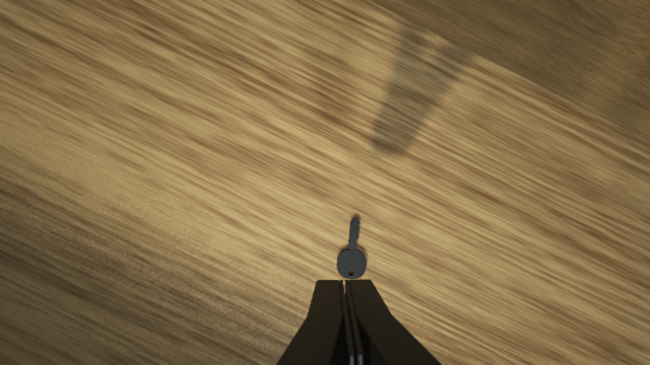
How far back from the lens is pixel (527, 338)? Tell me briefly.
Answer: Roughly 0.183m.
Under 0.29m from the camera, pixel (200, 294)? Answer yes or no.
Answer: yes
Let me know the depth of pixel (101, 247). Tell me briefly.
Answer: Maybe 0.181m.
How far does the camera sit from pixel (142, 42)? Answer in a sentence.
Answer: It's about 0.178m away.
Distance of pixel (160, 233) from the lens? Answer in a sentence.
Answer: Its depth is about 0.181m.
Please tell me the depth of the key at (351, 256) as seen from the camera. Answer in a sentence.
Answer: That's 0.178m.
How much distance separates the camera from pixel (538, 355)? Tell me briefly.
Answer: 0.184m from the camera.
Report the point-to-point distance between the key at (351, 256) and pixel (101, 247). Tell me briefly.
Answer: Approximately 0.184m.
